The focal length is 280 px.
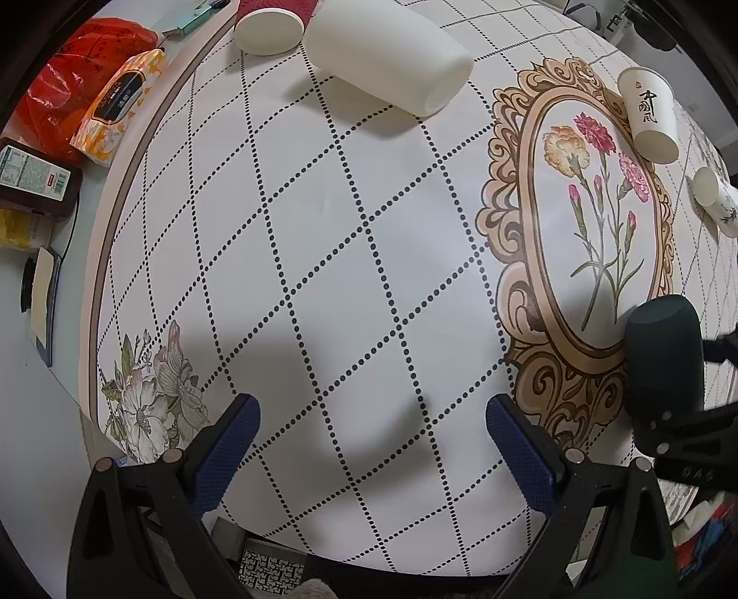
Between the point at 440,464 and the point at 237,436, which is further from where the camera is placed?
the point at 440,464

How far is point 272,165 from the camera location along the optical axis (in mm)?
165

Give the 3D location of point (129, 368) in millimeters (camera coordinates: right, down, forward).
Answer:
(-207, 47, 174)

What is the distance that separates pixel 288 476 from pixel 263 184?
0.198 metres

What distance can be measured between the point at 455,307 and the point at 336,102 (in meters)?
0.165

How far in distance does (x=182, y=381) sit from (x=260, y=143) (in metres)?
0.181

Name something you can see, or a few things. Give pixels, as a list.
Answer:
- large white cup (387,60)
- red paper cup (270,23)

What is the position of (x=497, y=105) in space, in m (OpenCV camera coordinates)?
(0.095, -0.157, 0.155)

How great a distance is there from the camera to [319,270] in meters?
0.164

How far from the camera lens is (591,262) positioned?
6.01 inches

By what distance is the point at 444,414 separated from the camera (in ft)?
0.523

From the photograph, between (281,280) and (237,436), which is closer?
(237,436)

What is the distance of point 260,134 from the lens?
0.544 ft

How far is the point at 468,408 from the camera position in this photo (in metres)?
0.159

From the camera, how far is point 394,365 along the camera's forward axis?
161mm

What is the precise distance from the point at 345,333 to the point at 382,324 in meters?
0.022

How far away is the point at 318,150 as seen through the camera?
0.536 feet
